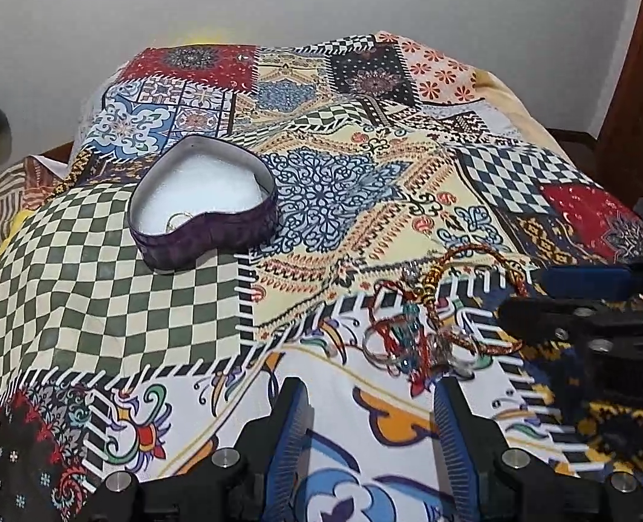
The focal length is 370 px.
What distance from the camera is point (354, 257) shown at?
0.193 metres

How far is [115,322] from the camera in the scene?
200 millimetres

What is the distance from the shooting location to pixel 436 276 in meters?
0.181

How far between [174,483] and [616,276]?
18.8 centimetres

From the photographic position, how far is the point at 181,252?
0.223 m

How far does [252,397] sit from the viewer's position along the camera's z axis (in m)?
0.147

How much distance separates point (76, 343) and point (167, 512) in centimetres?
15.8

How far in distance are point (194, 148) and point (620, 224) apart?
1.258ft

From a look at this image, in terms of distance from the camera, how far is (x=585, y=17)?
1196 millimetres

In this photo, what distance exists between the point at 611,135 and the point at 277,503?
2.253m

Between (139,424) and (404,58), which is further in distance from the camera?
(404,58)

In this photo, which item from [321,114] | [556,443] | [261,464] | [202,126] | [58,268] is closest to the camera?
[261,464]

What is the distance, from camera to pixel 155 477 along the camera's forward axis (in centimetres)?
12.2

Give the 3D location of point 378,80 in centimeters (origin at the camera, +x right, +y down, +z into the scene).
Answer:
(9.6, -33.6, 62.4)

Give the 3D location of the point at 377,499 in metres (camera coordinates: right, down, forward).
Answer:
(0.015, 0.074, 0.098)

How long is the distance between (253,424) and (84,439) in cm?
11.1

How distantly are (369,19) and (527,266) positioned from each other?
1390 millimetres

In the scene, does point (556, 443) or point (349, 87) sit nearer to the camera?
point (556, 443)

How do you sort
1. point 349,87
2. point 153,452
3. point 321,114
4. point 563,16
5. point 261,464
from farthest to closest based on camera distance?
1. point 563,16
2. point 349,87
3. point 321,114
4. point 153,452
5. point 261,464

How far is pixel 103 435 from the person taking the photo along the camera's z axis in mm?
140

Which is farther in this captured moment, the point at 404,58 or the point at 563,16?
the point at 563,16

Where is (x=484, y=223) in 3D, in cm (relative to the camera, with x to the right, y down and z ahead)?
(10.4, -2.6, 22.4)

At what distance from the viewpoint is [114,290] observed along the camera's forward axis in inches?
8.48
